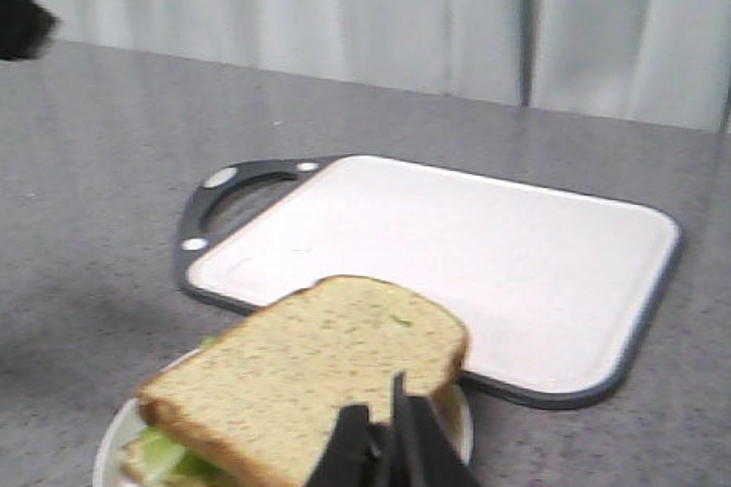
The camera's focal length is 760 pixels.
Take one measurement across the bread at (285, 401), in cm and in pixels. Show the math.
True size: about 14.5 cm
Endpoints: (195, 451), (450, 313)
Size in pixels = sqrt((450 - 195)^2 + (451 - 313)^2) = 290 px
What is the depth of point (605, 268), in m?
0.52
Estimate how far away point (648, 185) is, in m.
0.64
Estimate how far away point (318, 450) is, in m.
0.32
